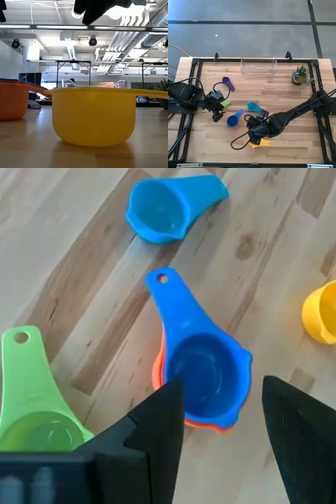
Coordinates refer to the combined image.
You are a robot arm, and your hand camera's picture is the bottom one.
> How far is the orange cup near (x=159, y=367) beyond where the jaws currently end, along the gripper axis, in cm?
12.9 centimetres along the approach axis.
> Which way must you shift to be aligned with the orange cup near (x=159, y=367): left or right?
Left, that's it.
